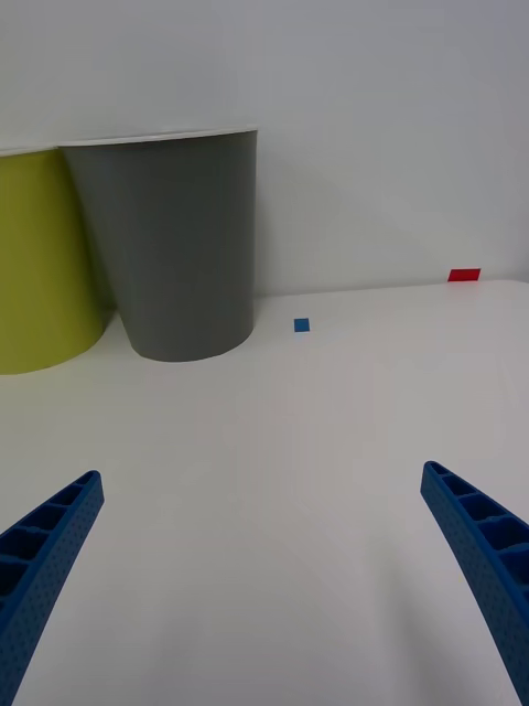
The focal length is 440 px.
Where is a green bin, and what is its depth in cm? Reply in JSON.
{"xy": [39, 265], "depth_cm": 45.1}
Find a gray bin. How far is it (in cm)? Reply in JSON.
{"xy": [183, 254], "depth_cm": 42.3}
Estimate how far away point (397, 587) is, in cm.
24.4
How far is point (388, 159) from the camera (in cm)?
54.7
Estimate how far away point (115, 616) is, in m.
0.242
